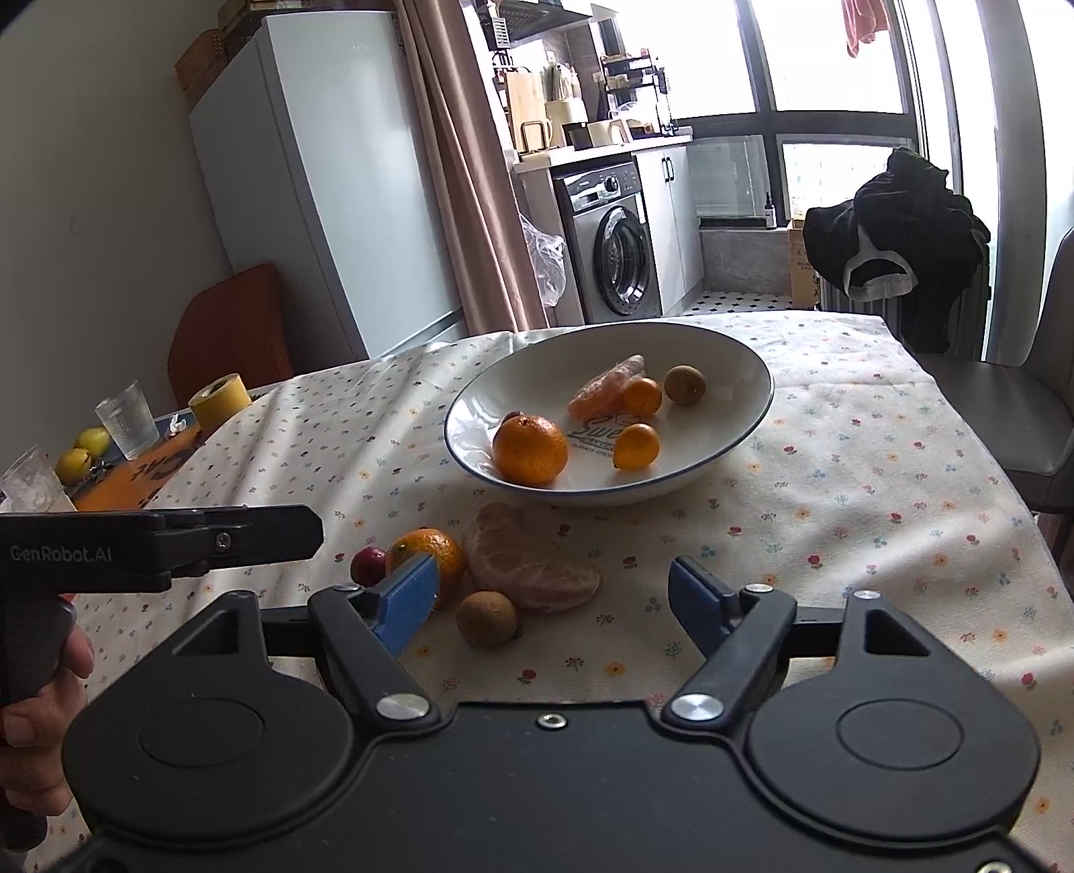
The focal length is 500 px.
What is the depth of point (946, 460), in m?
0.228
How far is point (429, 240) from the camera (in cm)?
113.6
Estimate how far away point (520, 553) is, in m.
0.233
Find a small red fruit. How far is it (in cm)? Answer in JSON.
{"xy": [368, 566], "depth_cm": 24.2}
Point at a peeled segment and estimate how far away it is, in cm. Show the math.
Position in the image: (605, 396)
Edges: (572, 417), (644, 373)
Size in pixels = sqrt((644 - 572)^2 + (417 - 373)^2) = 84 px
Real size: about 6.0 cm
Depth = focal length * real size / size in pixels = 500 * 6.0 / 84 = 35.7 cm
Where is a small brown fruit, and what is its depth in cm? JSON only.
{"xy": [487, 617], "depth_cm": 20.2}
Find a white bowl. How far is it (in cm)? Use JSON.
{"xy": [731, 342], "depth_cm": 32.4}
